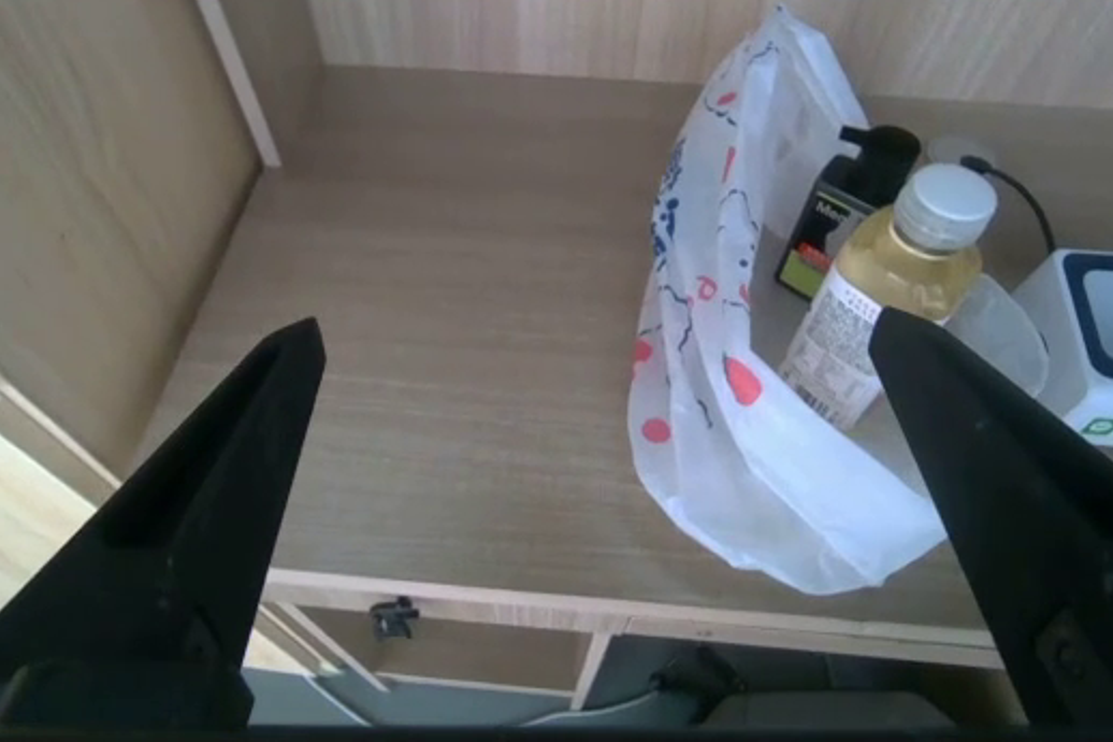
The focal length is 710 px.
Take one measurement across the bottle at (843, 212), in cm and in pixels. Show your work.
True size ≈ 12.8 cm
Edge pixels: (800, 296), (889, 126)
Size in the image = √((889 - 800)² + (296 - 126)²) = 192 px
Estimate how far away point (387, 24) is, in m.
0.617
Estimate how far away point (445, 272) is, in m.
0.521
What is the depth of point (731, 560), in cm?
37.3
